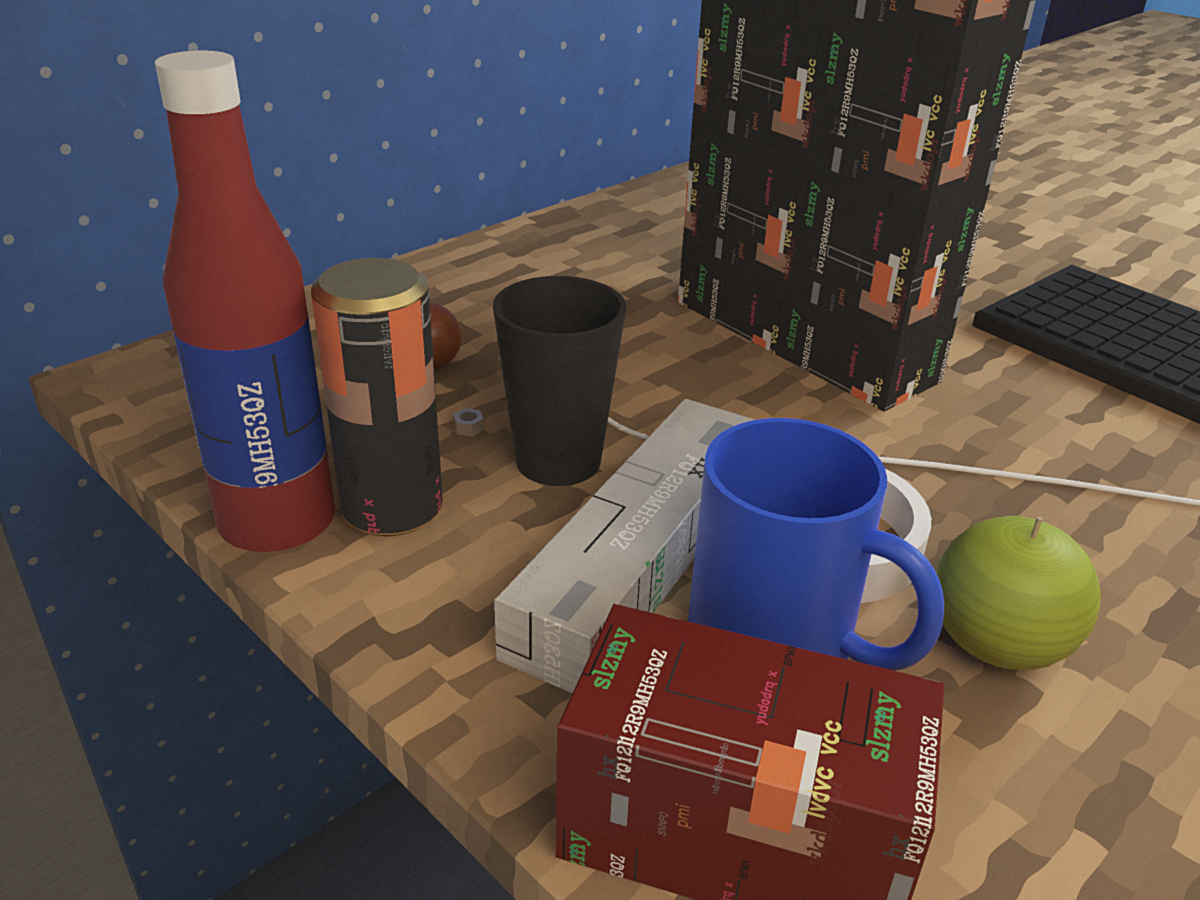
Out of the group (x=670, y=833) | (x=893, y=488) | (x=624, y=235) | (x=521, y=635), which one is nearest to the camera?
(x=670, y=833)

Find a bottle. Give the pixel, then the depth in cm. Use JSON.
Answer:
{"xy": [240, 321], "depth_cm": 46.2}

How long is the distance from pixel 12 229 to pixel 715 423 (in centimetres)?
55.9

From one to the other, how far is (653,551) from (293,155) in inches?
23.83

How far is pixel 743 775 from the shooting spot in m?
0.34

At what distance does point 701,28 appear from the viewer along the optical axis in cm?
66.6

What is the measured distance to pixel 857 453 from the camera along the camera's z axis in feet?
1.48

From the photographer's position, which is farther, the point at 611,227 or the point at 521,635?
the point at 611,227

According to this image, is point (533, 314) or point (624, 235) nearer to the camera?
point (533, 314)

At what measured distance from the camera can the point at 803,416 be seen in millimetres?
653

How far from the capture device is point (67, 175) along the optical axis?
0.80m

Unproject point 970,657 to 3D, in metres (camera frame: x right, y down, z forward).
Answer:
(0.169, 0.095, 0.487)

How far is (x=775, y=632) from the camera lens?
43.8 centimetres

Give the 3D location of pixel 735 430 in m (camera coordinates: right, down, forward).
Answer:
(0.058, -0.008, 0.457)

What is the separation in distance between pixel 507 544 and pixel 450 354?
0.17 metres

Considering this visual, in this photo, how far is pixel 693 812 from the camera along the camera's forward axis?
355 millimetres

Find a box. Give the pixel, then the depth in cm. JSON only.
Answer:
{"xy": [745, 766], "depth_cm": 34.1}

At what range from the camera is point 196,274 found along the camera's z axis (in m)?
0.45

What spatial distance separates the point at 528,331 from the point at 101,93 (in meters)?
0.47
